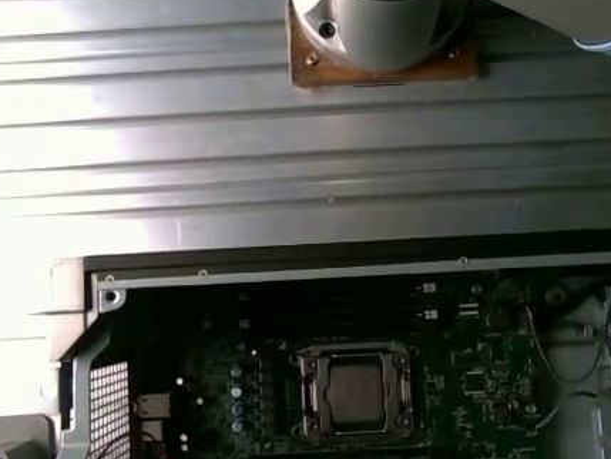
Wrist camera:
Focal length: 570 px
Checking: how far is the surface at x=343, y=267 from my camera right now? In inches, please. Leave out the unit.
11.6
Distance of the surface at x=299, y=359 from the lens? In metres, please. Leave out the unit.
0.434
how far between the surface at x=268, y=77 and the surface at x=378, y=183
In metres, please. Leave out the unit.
0.133
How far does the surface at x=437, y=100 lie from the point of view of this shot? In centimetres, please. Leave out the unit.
48.4
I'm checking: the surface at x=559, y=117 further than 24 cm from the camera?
Yes.
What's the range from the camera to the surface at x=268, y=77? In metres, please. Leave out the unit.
0.497
